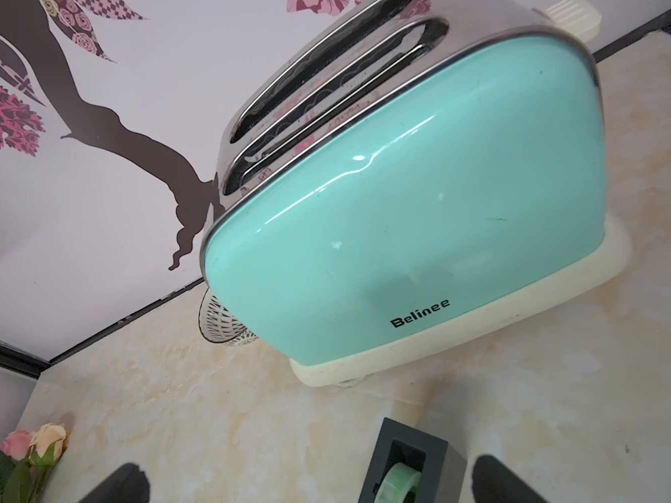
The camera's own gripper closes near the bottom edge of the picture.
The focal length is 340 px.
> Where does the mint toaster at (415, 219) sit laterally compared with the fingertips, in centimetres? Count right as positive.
6.0
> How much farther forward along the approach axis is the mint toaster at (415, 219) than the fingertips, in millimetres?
127
